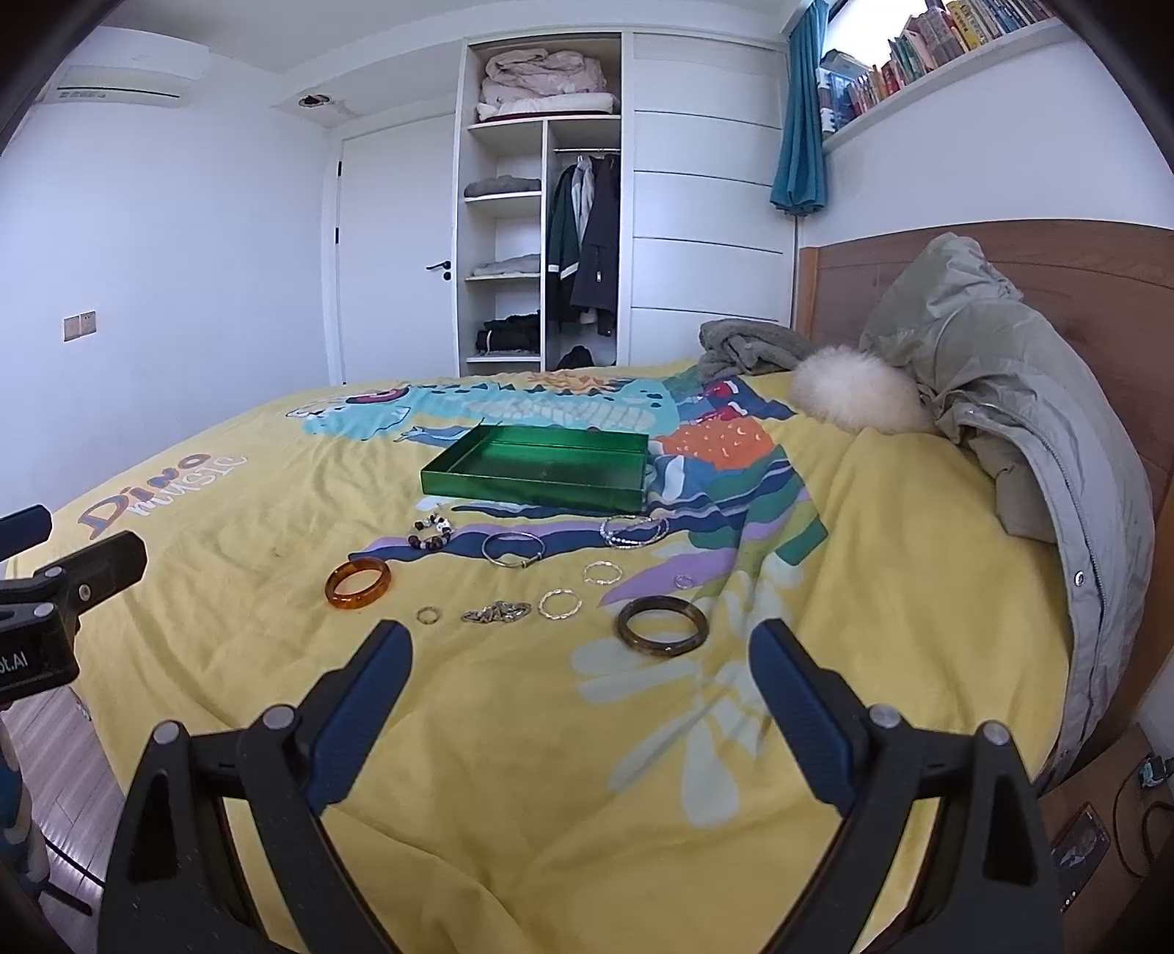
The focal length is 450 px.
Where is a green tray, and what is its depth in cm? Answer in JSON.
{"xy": [499, 461], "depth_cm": 70.9}
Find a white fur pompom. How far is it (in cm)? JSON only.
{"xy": [841, 385], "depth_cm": 56.6}
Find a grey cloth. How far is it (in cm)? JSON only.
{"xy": [739, 346], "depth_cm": 99.7}
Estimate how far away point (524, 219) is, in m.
2.085
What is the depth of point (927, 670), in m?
0.217
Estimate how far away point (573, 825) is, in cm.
22.0
